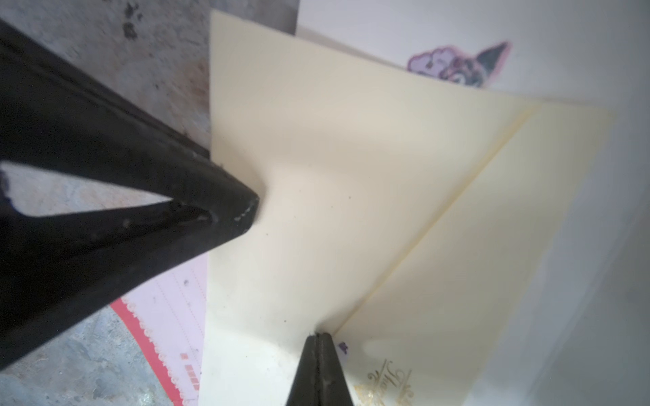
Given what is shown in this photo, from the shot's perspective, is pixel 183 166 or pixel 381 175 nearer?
pixel 183 166

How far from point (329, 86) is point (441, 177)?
0.149 ft

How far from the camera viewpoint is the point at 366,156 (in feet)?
0.25

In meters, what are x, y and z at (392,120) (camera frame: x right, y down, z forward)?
(0.025, -0.029, 0.072)

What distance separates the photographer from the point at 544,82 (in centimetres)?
6.4

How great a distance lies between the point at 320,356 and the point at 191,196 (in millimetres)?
64

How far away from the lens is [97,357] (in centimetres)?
13.4

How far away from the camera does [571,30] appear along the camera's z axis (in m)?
0.06

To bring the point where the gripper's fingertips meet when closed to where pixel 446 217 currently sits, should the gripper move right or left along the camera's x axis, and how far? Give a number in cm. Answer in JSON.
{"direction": "right", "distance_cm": 4.5}

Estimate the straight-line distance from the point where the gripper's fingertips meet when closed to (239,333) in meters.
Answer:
0.04

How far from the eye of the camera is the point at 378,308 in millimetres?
87

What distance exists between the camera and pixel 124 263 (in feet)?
0.19

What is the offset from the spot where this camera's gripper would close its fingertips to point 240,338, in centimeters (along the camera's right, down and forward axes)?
(-3.3, 0.1, 1.1)

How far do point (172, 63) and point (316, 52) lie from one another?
55mm

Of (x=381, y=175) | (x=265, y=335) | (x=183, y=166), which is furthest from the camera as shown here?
(x=265, y=335)

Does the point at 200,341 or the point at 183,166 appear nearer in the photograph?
the point at 183,166

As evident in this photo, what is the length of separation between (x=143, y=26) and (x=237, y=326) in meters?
0.12

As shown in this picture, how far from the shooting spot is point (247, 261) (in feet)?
0.31

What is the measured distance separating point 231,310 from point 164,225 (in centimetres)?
5.1

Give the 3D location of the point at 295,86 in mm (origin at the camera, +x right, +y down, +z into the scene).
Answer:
(-6, -41, 75)

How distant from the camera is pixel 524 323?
0.08 metres

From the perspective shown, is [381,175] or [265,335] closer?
[381,175]

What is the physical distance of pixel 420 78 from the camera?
0.226 feet

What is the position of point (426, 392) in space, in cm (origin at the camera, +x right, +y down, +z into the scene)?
(4.5, 6.5, 9.1)

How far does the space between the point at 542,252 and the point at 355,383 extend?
0.267 ft

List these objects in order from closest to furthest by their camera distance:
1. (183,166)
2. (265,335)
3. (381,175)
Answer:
(183,166) < (381,175) < (265,335)

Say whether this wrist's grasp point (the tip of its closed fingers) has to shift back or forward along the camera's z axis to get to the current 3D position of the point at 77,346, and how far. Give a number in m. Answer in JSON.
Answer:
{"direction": "forward", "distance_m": 0.042}
